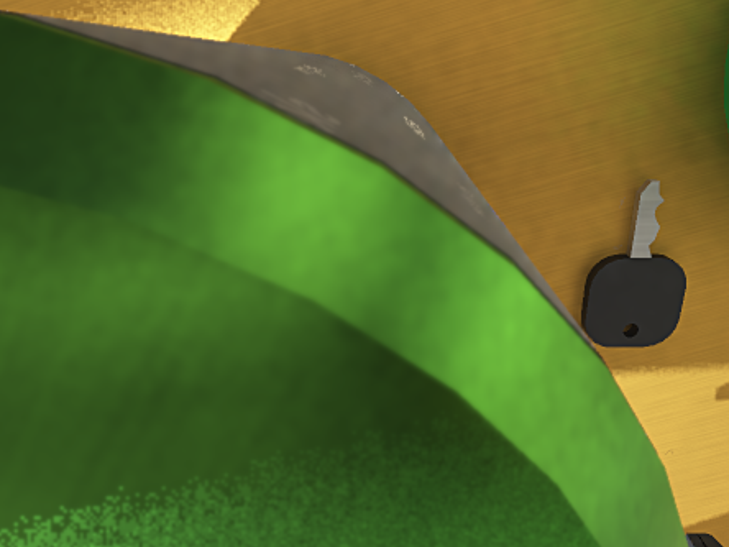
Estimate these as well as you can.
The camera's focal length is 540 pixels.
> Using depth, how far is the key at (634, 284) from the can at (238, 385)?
My estimate is 5.2 inches.
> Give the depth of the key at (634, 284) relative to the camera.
5.1 inches from the camera.
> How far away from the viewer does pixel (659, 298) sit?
Approximately 5.1 inches.
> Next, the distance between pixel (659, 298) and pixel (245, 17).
Straight line: 4.5 inches.
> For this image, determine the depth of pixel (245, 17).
Depth: 4.6 inches.
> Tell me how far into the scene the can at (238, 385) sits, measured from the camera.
Estimated at 0.7 inches.
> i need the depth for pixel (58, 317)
That's 0.7 inches.
